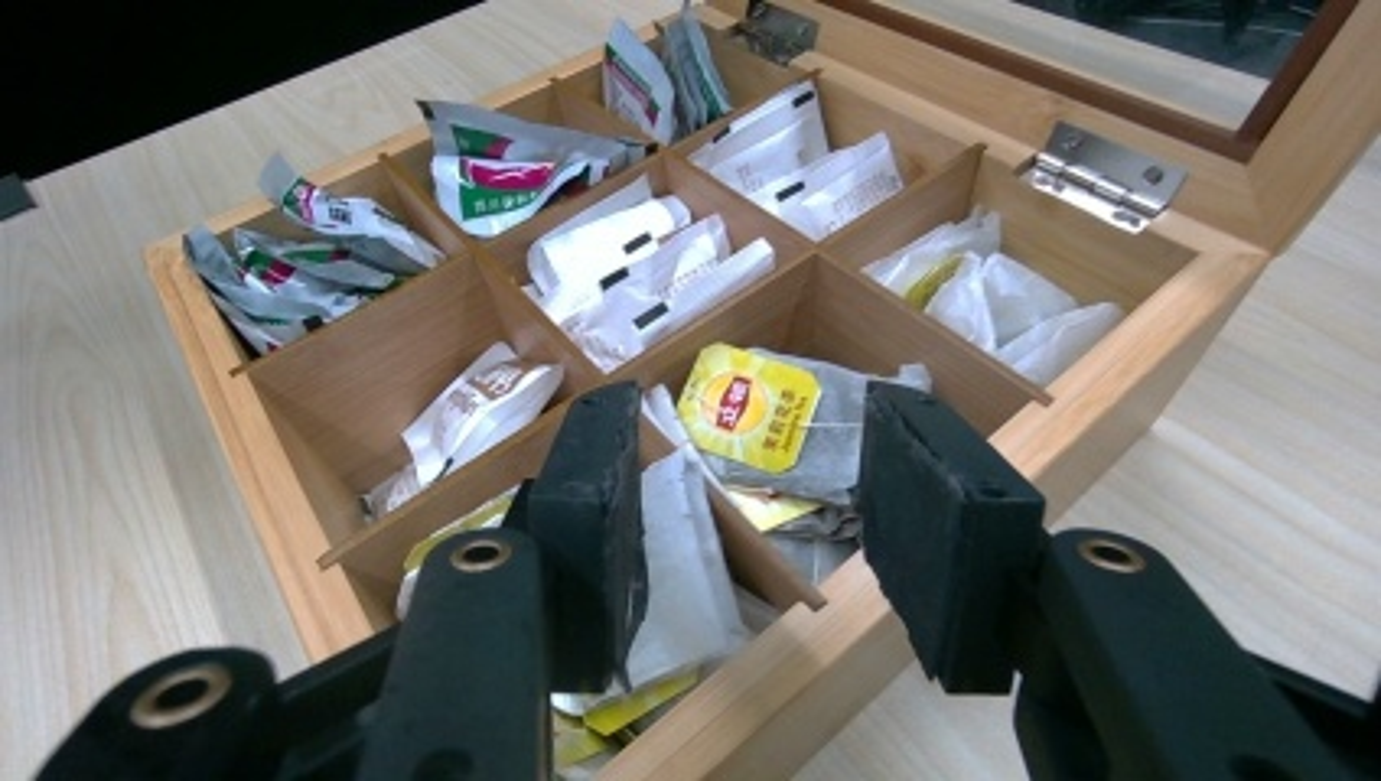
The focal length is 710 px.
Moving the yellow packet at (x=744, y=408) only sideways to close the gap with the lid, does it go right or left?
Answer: Right.
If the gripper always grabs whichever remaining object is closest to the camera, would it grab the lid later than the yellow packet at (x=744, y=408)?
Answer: Yes.
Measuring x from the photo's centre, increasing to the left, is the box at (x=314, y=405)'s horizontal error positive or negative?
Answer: Positive.
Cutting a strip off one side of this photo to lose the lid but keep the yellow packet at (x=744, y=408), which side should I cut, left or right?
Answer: Right.
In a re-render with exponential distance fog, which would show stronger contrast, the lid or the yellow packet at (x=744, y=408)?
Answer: The yellow packet.
